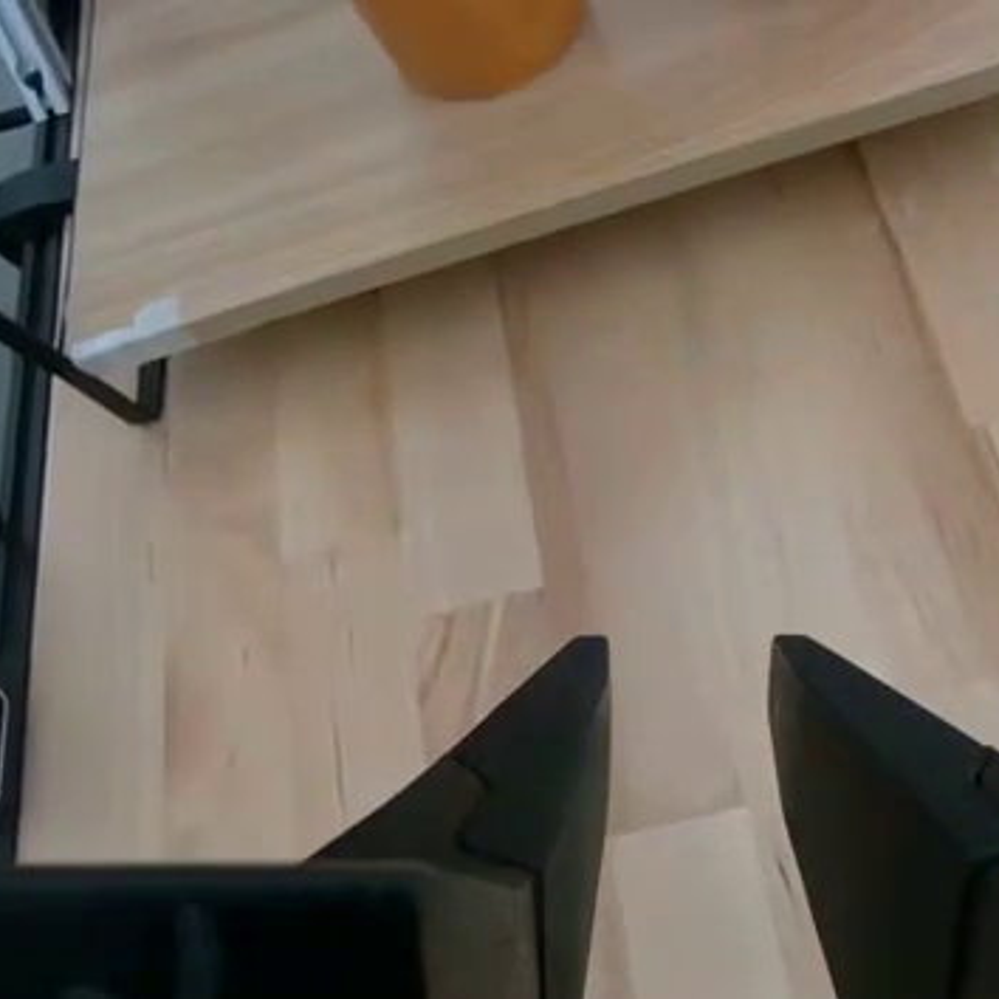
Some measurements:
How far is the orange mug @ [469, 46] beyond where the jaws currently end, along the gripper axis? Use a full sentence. Looking down the gripper's axis, the fingertips are behind the orange mug @ [469, 46] by 23.1 centimeters.
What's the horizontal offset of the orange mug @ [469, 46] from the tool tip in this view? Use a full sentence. The sideways correction needed to align the end effector with the orange mug @ [469, 46] is 5.8 centimeters to the left.
